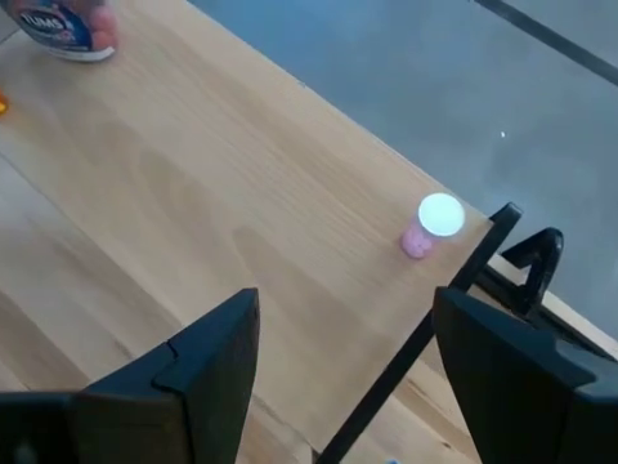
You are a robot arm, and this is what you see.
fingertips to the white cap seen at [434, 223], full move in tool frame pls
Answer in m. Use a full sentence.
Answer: You'd move 0.06 m to the right, 0.02 m down and 0.13 m forward.
